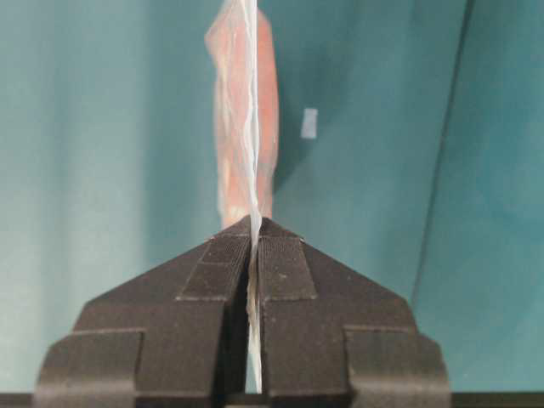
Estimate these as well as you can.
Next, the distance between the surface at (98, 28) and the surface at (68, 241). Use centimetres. 13.4 centimetres
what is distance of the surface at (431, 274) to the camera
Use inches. 15.4 inches
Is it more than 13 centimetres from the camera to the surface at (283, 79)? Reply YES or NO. YES
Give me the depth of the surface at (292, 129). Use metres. 0.340 metres
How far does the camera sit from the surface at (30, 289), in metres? 0.363 metres
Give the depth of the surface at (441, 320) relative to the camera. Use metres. 0.407 metres
